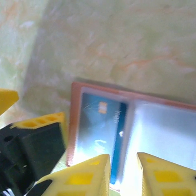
| the card at <100, 123> distance from fingertips | 7.2 cm |
